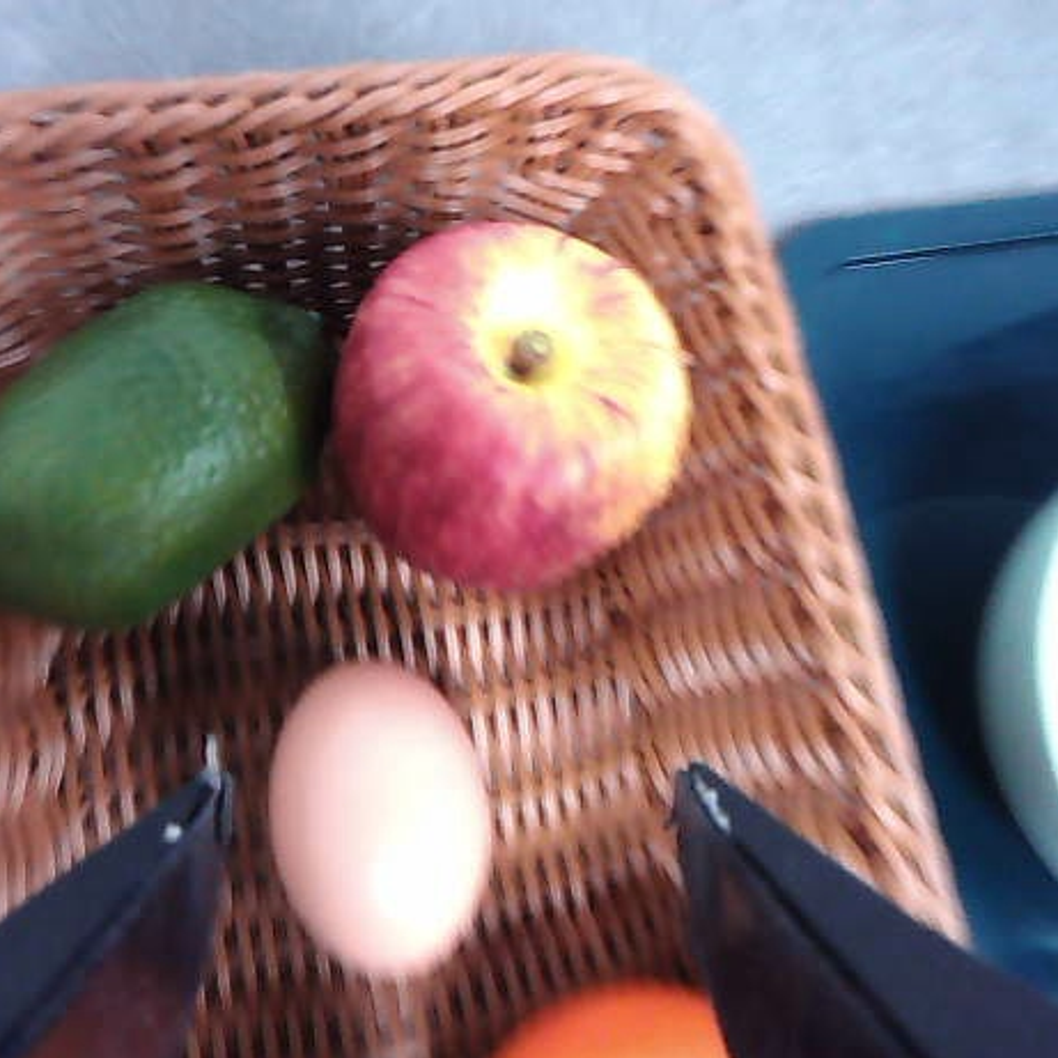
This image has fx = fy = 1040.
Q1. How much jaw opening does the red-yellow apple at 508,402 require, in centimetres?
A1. The real width of the red-yellow apple at 508,402 is roughly 6.8 centimetres.

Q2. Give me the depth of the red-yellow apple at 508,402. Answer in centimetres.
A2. The estimated depth of the red-yellow apple at 508,402 from the camera is 18.5 centimetres.

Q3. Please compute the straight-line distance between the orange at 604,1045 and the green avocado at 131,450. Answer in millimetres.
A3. The distance from the orange at 604,1045 to the green avocado at 131,450 is 138 millimetres.

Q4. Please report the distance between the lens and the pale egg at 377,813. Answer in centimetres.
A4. From where the picture was taken, the pale egg at 377,813 is about 20.0 centimetres away.

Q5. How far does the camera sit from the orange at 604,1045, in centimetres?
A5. The depth of the orange at 604,1045 is 19.2 centimetres.

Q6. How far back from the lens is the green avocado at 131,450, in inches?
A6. The range from the camera to the green avocado at 131,450 is 7.4 inches.

